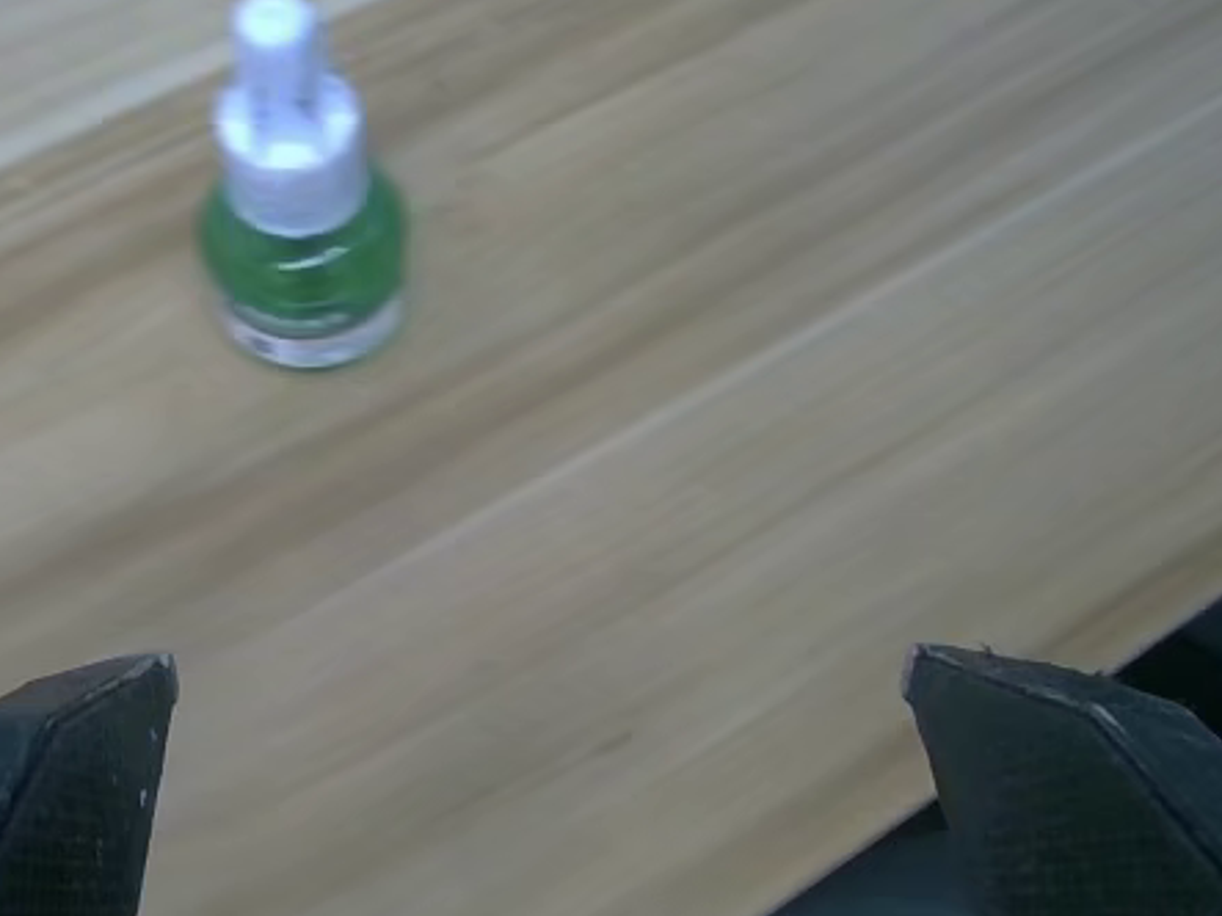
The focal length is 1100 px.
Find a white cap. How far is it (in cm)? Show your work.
Location: (285, 114)
Opposite edges: (215, 120), (360, 105)
Span in pixels = √((360 - 215)² + (120 - 105)²) = 146 px
Physical span ≈ 2.7 cm
Distance = focal length · physical span / span in pixels = 1100 · 2.7 / 146 = 20.3 cm
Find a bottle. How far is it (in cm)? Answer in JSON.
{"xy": [304, 222], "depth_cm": 20.9}
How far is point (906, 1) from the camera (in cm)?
30.0
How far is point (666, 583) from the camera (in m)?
0.240
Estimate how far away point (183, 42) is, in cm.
27.4
